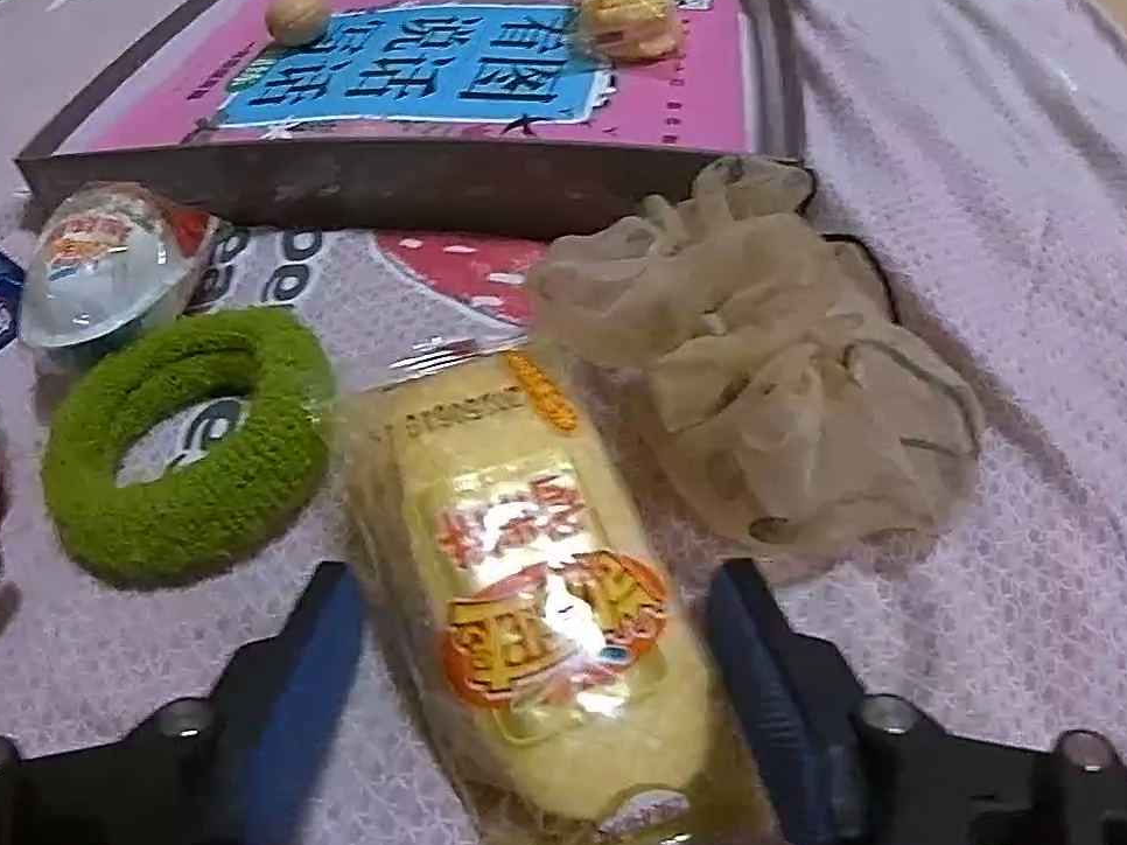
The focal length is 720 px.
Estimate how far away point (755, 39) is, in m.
0.280
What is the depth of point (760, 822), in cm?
9.8
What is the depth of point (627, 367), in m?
0.126
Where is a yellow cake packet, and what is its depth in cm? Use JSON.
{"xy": [555, 661], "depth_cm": 9.7}
